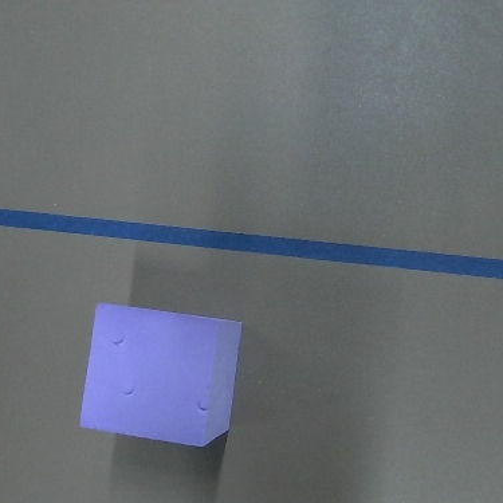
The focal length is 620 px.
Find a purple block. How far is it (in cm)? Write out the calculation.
Pixel: (161, 365)
Edge pixels: (152, 438), (170, 313)
Size in pixels = sqrt((170 - 152)**2 + (438 - 313)**2) = 126 px
True size ~ 5.9 cm
Distance from the camera = focal length * true size / size in pixels = 620 * 5.9 / 126 = 29.0 cm
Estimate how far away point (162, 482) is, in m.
0.348
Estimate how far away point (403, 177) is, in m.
0.334
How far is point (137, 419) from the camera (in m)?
0.289
